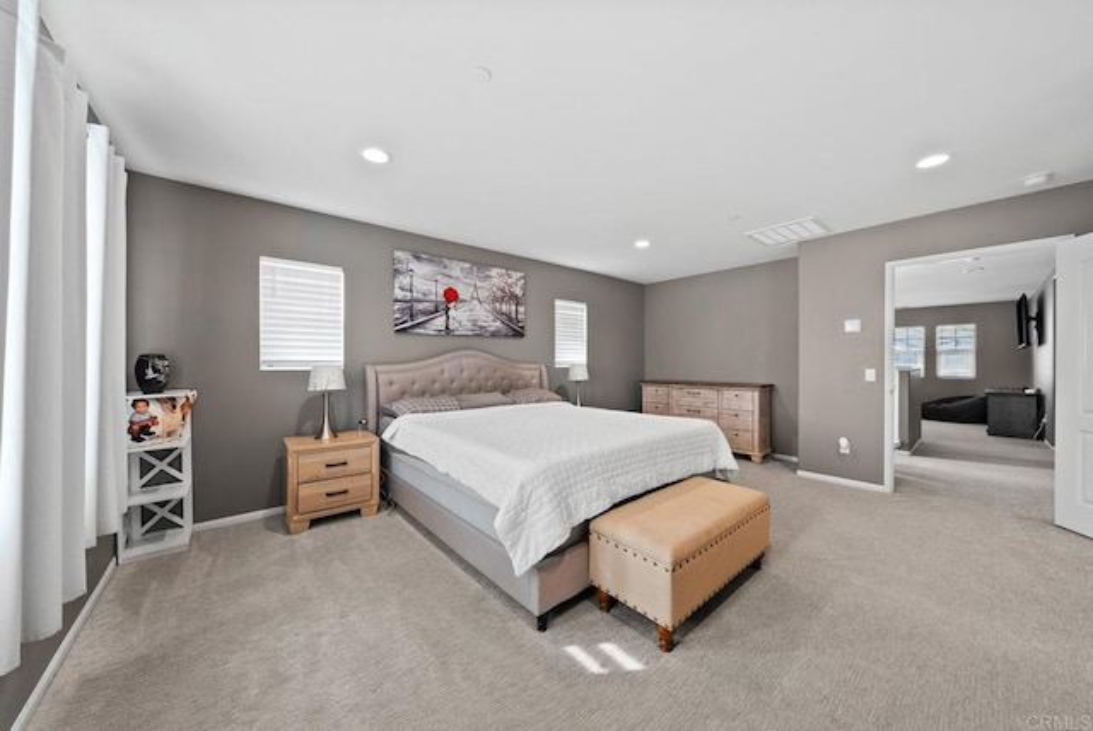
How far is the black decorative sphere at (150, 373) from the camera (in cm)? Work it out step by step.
Edge pixels: (152, 353), (152, 394)
Physical size ≈ 28.0 cm
Apparent size = 394 - 353 = 41 px
Focal length ≈ 400 px
Distance from the camera = focal length · physical size / apparent size = 400 · 28.0 / 41 = 273.2 cm
